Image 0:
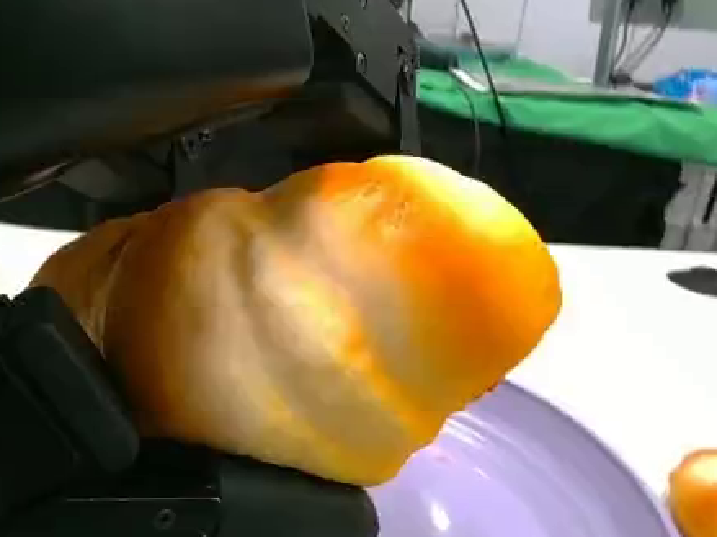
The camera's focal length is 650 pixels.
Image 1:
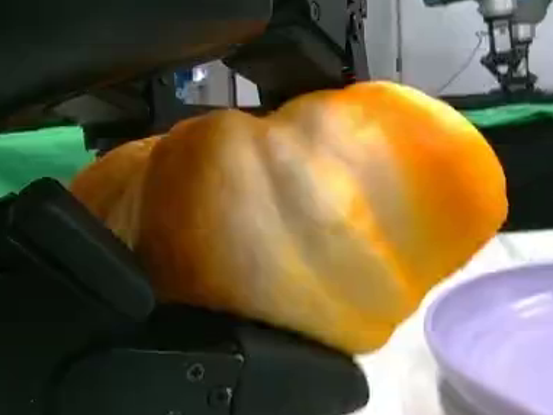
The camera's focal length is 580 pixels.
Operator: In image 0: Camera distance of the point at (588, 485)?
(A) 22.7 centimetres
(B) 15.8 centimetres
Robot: A
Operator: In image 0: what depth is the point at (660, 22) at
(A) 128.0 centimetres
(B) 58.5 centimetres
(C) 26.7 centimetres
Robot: A
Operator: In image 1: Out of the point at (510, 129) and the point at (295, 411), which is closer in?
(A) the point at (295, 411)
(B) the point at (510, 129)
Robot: A
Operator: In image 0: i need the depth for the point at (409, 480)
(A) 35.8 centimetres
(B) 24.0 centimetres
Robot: B
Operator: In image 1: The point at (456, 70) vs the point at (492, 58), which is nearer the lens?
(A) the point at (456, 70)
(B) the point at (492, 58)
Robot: B
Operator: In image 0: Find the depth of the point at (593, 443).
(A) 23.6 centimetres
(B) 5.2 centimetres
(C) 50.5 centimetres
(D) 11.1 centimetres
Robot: A
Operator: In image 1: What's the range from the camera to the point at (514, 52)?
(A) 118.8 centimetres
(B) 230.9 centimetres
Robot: A
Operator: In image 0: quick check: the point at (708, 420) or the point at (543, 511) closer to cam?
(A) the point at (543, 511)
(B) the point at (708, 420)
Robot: A
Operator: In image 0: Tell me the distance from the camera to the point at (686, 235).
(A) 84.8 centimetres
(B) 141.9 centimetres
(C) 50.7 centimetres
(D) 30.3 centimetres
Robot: A
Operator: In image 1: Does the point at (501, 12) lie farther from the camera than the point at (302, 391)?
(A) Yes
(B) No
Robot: A
